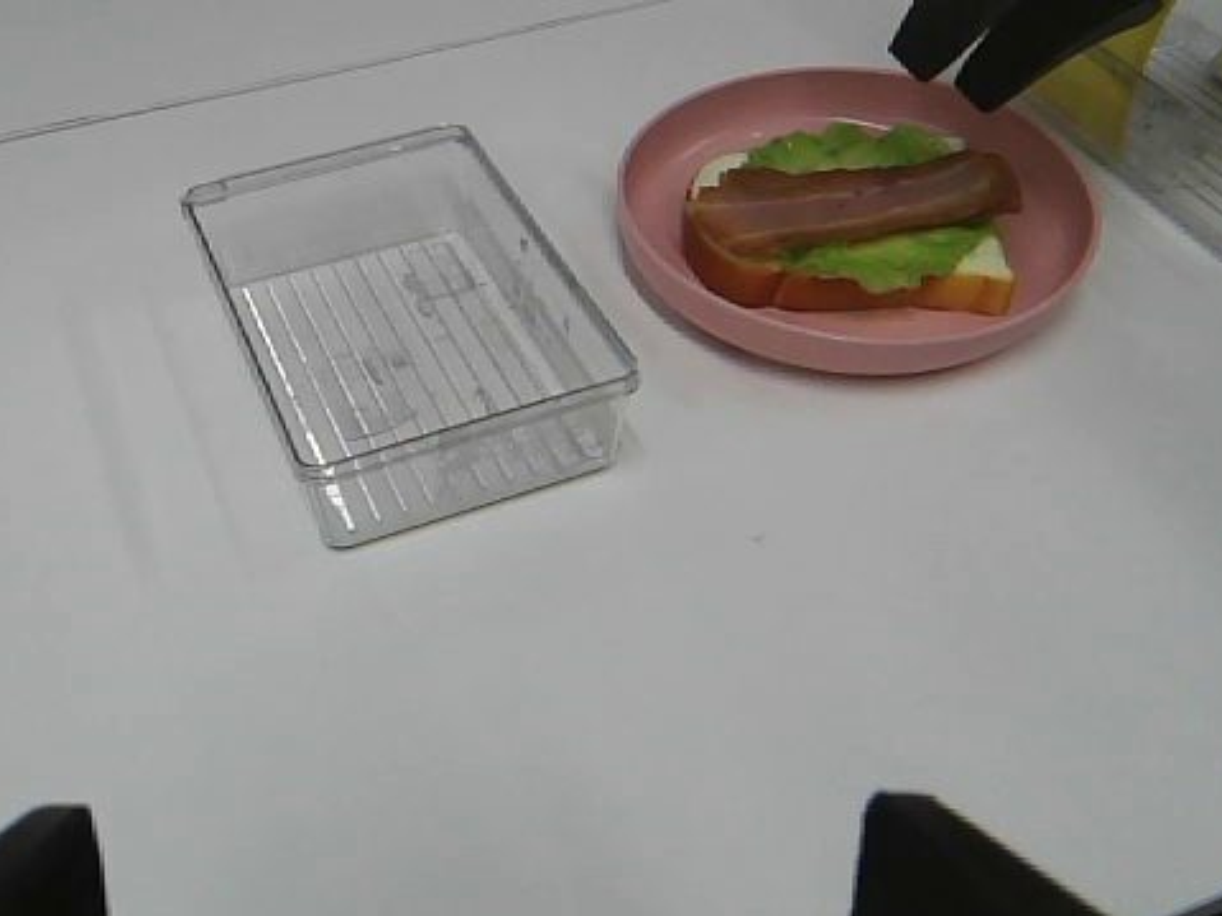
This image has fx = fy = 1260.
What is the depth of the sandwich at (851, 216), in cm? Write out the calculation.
True span ≈ 13.3 cm
Edge pixels: (684, 214), (993, 219)
Apparent span = √((993 - 684)² + (219 - 214)²) = 309 px
Distance = focal length × true span / apparent span = 1260 × 13.3 / 309 = 54.2 cm
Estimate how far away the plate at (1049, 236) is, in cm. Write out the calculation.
True span ≈ 20.4 cm
Edge pixels: (618, 221), (1098, 221)
Apparent span = 1098 - 618 = 480 px
Distance = focal length × true span / apparent span = 1260 × 20.4 / 480 = 53.5 cm
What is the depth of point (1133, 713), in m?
0.42
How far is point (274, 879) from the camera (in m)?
0.39
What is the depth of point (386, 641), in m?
0.45
